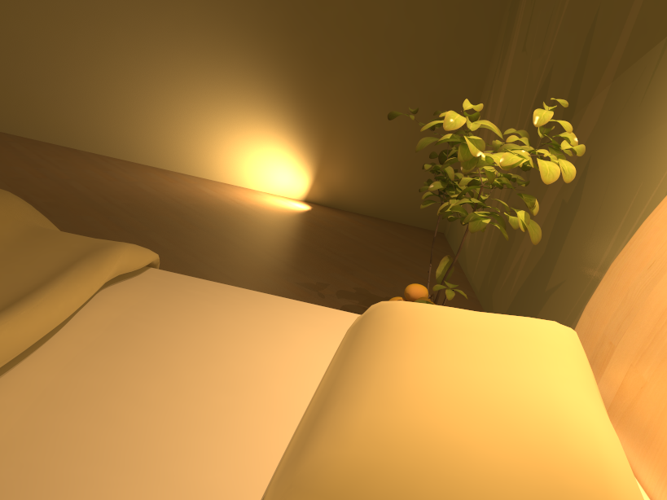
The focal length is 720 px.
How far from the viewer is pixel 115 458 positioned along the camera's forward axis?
3.05ft

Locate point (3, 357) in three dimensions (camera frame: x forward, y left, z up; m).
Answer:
(0.97, 0.45, -0.14)

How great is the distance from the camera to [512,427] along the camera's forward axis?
900mm

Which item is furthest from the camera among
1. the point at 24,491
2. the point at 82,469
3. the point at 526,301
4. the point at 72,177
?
the point at 72,177

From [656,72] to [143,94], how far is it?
311 centimetres

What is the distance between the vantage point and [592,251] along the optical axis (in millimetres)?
2139

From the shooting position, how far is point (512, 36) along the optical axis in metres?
3.78

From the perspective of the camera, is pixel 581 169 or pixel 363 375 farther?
pixel 581 169

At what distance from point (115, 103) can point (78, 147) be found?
0.36 meters

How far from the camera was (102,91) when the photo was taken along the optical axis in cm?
429

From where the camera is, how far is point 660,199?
1794 mm

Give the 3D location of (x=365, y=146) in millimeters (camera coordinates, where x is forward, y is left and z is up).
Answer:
(4349, -191, 628)

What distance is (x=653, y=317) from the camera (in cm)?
135

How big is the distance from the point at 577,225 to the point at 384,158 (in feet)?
7.11

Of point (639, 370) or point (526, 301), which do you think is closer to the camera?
point (639, 370)

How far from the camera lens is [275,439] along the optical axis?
1061 mm

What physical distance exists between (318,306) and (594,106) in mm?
1311

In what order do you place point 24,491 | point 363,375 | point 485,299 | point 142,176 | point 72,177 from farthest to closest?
point 142,176, point 72,177, point 485,299, point 363,375, point 24,491

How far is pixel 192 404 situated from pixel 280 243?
2361 millimetres

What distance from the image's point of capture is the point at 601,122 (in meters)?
2.29

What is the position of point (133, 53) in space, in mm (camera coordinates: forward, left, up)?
(4224, 1184, 1167)

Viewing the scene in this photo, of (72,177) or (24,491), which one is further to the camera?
(72,177)

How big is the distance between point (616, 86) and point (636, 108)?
0.69 ft
